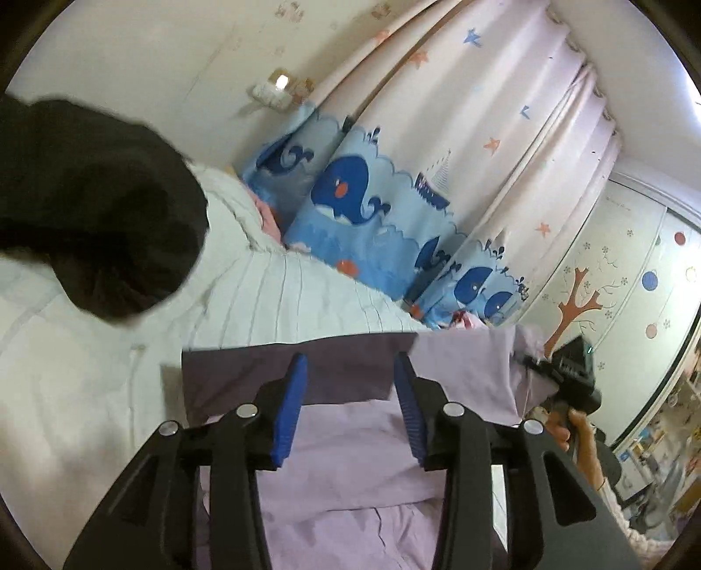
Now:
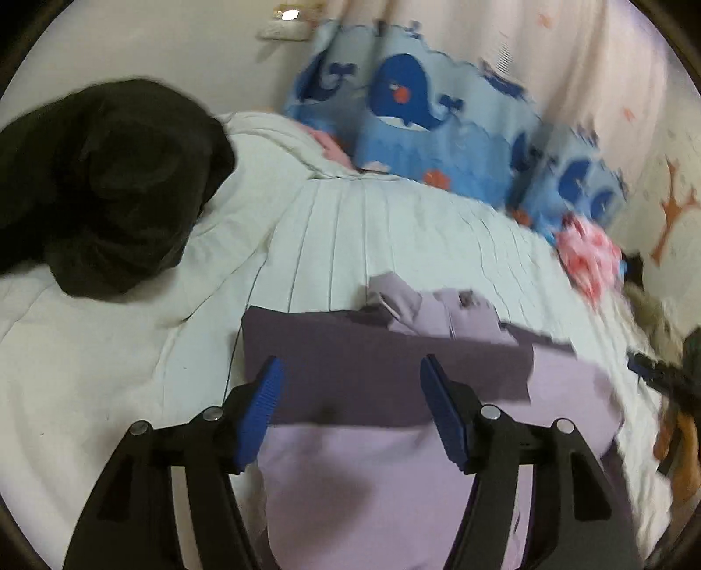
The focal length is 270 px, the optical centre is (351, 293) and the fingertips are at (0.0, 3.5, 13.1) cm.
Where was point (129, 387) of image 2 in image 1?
[115, 393]
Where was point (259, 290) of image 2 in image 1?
[198, 337]
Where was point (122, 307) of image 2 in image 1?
[115, 331]
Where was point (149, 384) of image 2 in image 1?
[124, 394]
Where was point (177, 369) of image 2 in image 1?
[141, 386]
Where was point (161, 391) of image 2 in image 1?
[131, 400]
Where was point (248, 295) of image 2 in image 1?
[190, 339]
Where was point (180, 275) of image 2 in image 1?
[148, 313]
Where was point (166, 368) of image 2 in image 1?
[133, 383]
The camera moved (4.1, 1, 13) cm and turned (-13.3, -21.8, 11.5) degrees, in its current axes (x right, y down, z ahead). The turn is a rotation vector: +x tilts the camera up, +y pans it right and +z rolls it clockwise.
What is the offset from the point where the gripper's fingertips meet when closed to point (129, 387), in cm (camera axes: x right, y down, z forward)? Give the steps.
Match in image 1: (115, 393)
Lens distortion: large, but it mostly cancels out here
With the camera's turn undone = (115, 393) rotated by (13.3, 21.8, -11.5) degrees = (276, 339)
Disparity in x = 276 - 129 = 147 px
Pixels from centre = 276 - 351 = -75 px
Depth = (focal length * move right - pixels from centre * move ahead) / disparity = (270 * 4.1 - (-75) * 13) / 147 = (1107 - (-975)) / 147 = 2082 / 147 = 14.2 cm
Right of the camera ~ -16.8 cm
Down from the camera ~ 7.0 cm
Offset = (right, down, depth) - fingertips = (-16.8, 7.0, 14.2) - (0.0, 3.5, 13.1) = (-16.8, 3.5, 1.1) cm
Between the fingers? no
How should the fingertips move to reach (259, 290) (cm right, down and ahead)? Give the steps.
Match in image 1: (198, 337)
Lens distortion: too large to triangulate
Depth by eye ~ 33.9 cm
Right of the camera ~ -12.2 cm
Down from the camera ~ -0.5 cm
Offset = (right, down, depth) - fingertips = (-12.2, -0.5, 33.9) - (0.0, 3.5, 13.1) = (-12.2, -4.0, 20.8) cm
Between the fingers? no
